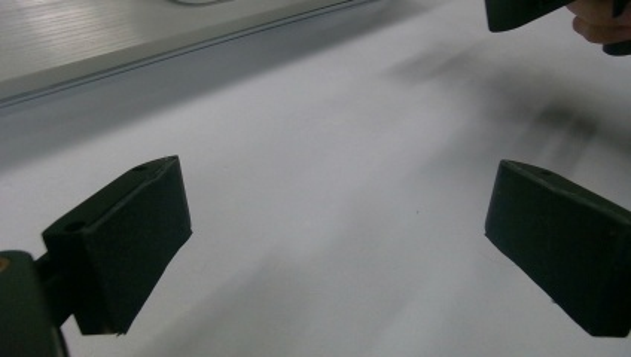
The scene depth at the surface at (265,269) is 13.7 cm.
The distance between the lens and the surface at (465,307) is 14.2 cm.
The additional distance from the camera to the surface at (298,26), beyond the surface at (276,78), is 4.7 cm.
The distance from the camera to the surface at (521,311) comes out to 14.5 cm.
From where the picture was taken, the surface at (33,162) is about 15.0 cm away.
